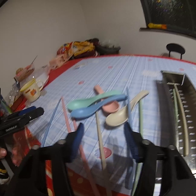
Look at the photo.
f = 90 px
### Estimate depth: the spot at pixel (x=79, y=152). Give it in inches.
around 6.2 in

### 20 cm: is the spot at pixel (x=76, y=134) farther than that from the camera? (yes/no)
no

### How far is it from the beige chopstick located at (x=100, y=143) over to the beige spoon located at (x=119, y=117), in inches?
around 2.5 in

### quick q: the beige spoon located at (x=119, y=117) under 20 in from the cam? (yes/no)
yes

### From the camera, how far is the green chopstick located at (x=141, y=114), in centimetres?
around 18.2 cm

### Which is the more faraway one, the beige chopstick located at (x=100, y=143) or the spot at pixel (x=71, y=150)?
the beige chopstick located at (x=100, y=143)

